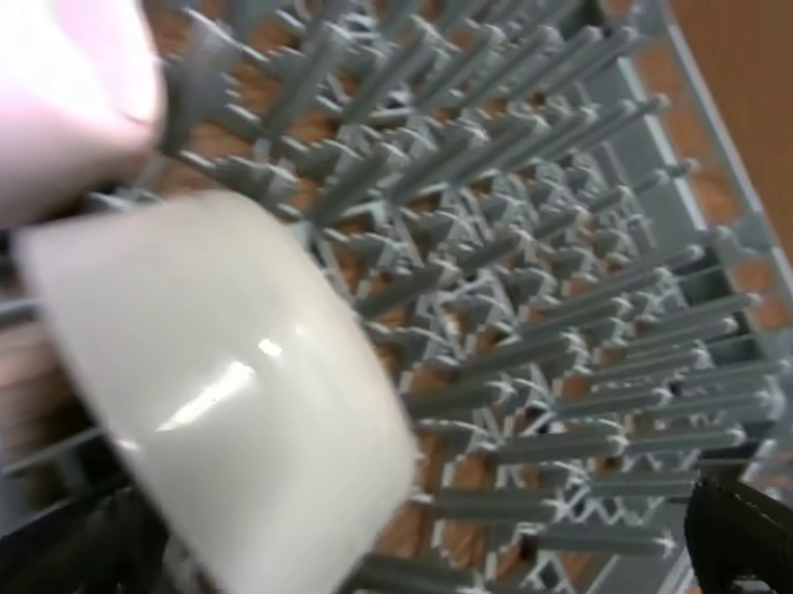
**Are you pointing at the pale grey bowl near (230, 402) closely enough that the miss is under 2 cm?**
No

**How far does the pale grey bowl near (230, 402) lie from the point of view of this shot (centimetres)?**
9.4

